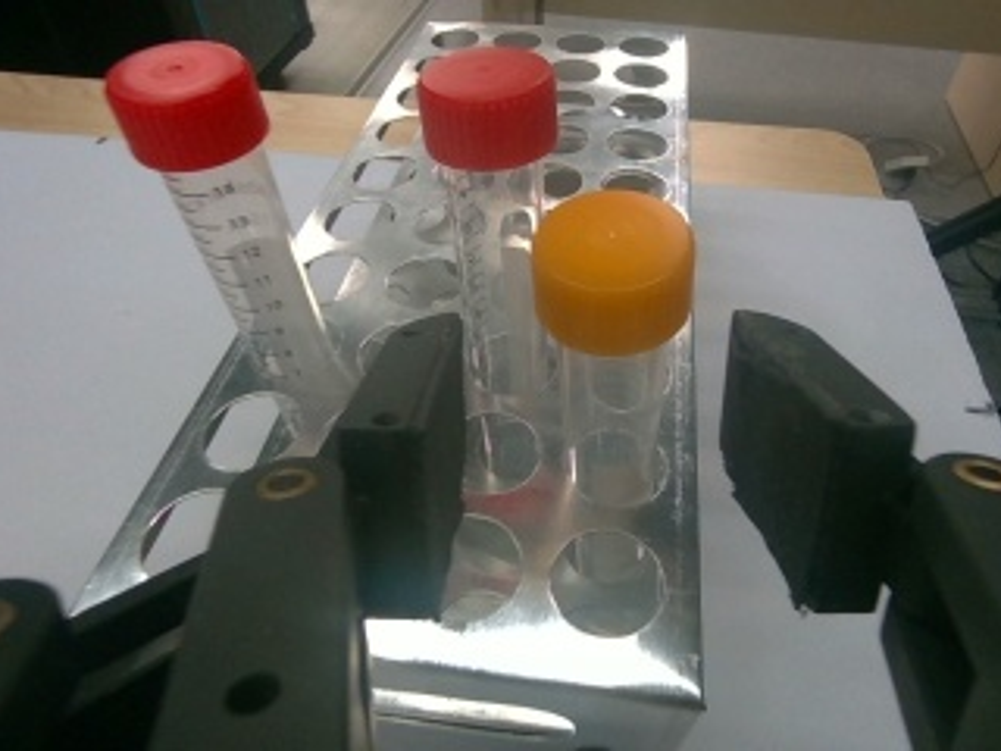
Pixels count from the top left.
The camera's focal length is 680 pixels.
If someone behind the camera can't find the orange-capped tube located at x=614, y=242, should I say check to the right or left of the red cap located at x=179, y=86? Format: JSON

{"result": "right"}

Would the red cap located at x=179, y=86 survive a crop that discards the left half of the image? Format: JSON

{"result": "no"}

